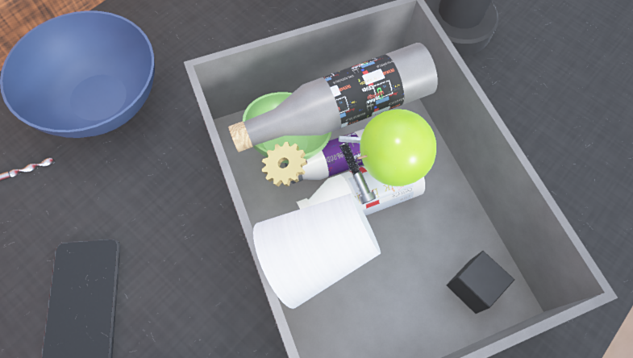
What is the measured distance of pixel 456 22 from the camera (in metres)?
0.662

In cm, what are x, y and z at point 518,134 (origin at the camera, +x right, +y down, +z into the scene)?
(27.8, -6.1, 64.2)

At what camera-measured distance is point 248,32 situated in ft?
2.288

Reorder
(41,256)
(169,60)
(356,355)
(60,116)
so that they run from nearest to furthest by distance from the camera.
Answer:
(356,355)
(41,256)
(60,116)
(169,60)

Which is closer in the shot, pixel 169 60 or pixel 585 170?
pixel 585 170

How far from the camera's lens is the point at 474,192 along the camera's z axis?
0.598 metres

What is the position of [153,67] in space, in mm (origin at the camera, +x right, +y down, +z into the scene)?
(-205, -140, 583)

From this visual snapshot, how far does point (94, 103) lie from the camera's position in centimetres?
63.1

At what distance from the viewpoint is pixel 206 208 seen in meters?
0.579

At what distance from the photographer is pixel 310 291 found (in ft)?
1.420

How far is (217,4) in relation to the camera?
28.27 inches

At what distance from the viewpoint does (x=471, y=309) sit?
535 mm

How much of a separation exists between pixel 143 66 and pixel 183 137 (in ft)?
0.374

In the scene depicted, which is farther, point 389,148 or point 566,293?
point 566,293

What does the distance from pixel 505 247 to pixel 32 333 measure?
556 mm

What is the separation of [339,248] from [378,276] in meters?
0.151

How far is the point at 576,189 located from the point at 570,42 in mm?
249
